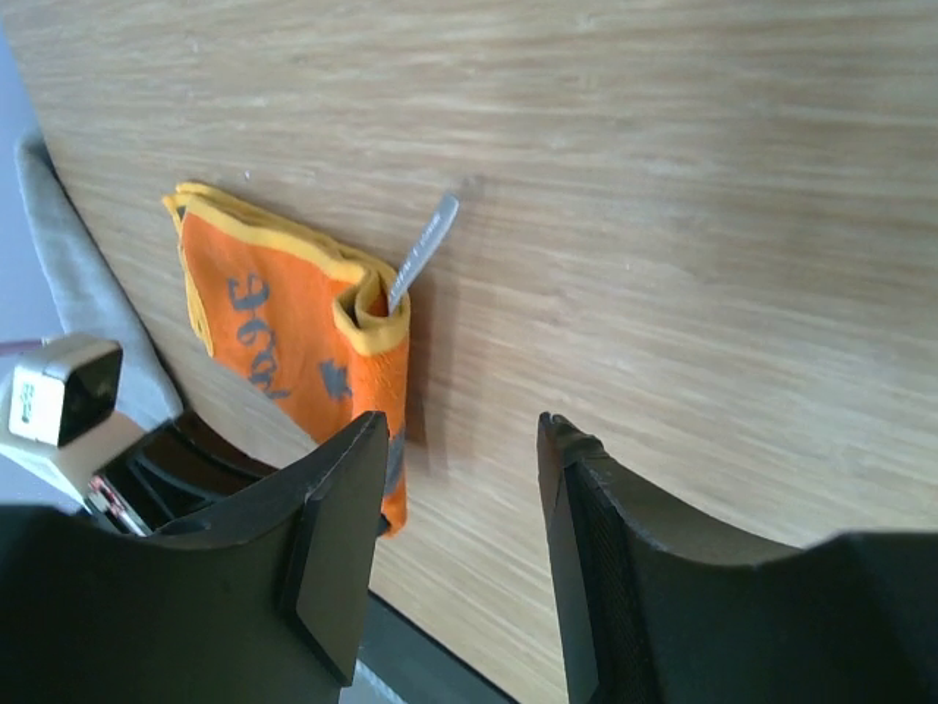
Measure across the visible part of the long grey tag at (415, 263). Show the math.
Physical size ≈ 5.9 cm
Opposite edges: (388, 309), (455, 198)
Apparent size = sqrt((455 - 388)^2 + (309 - 198)^2) = 130 px
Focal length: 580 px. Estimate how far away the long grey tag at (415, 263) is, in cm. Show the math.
Distance from the camera = focal length * physical size / apparent size = 580 * 5.9 / 130 = 26.3 cm
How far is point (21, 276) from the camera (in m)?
0.611
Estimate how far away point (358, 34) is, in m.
0.235
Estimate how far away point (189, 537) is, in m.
0.062
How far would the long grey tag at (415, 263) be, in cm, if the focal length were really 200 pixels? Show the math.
Distance from the camera = focal length * physical size / apparent size = 200 * 5.9 / 130 = 9.1 cm
